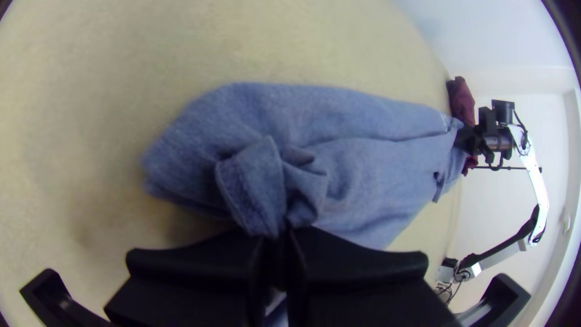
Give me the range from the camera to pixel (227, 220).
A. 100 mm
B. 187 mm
A. 100 mm
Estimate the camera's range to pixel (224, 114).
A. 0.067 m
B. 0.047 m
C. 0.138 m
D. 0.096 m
D. 0.096 m
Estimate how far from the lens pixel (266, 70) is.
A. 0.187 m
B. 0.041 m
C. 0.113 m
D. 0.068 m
C. 0.113 m
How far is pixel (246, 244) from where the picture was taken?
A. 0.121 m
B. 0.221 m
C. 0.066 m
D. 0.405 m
C. 0.066 m
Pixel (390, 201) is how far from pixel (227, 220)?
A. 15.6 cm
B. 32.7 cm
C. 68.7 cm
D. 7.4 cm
A. 15.6 cm
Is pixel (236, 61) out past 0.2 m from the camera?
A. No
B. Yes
A. No
